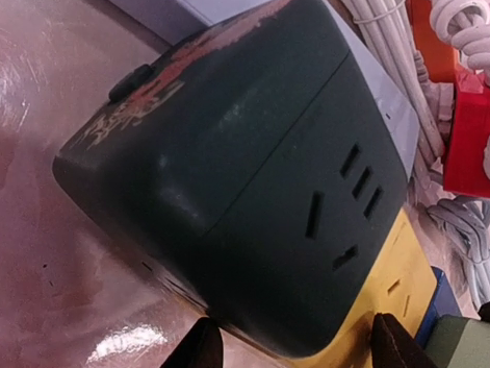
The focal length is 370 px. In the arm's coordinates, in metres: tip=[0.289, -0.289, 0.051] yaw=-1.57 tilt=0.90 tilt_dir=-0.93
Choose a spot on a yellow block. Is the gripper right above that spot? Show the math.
Yellow block: pixel (398, 287)
Spot straight below the gripper: (294, 332)
Error right in the picture ≈ 0.030 m
Error up in the picture ≈ 0.008 m
Picture right, in the arm's axes = (cos(yaw), sin(yaw)) = (cos(-1.57), sin(-1.57)) = (0.001, -1.000)
Picture up, in the arm's axes = (-sin(yaw), cos(yaw)) = (1.000, 0.001)
Move = error right × picture right + error up × picture up = 0.030 × (0.001, -1.000) + 0.008 × (1.000, 0.001) = (0.008, -0.030) m
Goal = tip + move = (0.289, -0.289) + (0.008, -0.030) = (0.297, -0.319) m
Length of the move = √(0.008² + (-0.030)²) = 0.031 m
Lined up (within 0.02 m)? 0.031 ≥ 0.02, so no
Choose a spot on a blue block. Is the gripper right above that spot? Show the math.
Blue block: pixel (442, 304)
Spot straight below the gripper: (294, 332)
Error right in the picture ≈ 0.067 m
Error up in the picture ≈ -0.011 m (measured in the arm's xy plane; from this camera angle, the point appears above the landing spot)
Picture right, in the arm's axes = (cos(yaw), sin(yaw)) = (cos(-1.57), sin(-1.57)) = (0.001, -1.000)
Picture up, in the arm's axes = (-sin(yaw), cos(yaw)) = (1.000, 0.001)
Move = error right × picture right + error up × picture up = 0.067 × (0.001, -1.000) + (-0.011) × (1.000, 0.001) = (-0.011, -0.067) m
Goal = tip + move = (0.289, -0.289) + (-0.011, -0.067) = (0.278, -0.356) m
Length of the move = √((-0.011)² + (-0.067)²) = 0.068 m
Lined up (within 0.02 m)? 0.068 ≥ 0.02, so no
